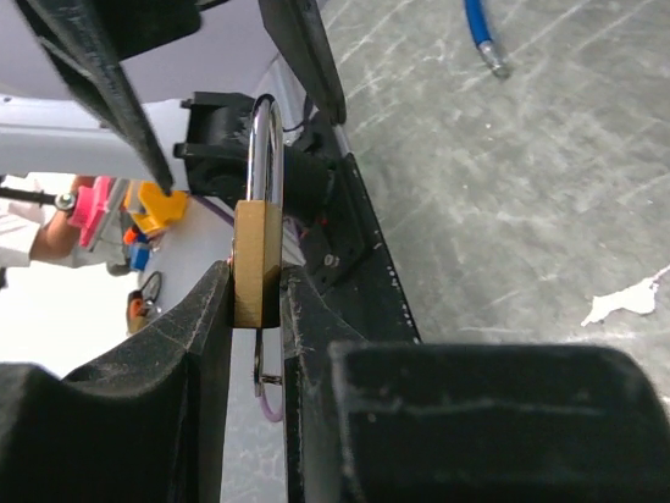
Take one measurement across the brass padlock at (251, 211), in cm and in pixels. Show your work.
Actual span ≈ 1.2 cm
Edge pixels: (235, 211), (281, 213)
Span in the image = √((281 - 235)² + (213 - 211)²) = 46 px
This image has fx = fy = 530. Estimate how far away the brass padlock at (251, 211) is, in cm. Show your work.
Depth = focal length × actual span / span in the image = 530 × 1.2 / 46 = 13.8 cm
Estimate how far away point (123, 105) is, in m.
0.158
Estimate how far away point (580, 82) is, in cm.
31.2
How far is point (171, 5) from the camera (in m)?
0.200
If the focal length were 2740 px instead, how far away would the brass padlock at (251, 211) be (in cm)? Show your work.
Depth = focal length × actual span / span in the image = 2740 × 1.2 / 46 = 71.5 cm
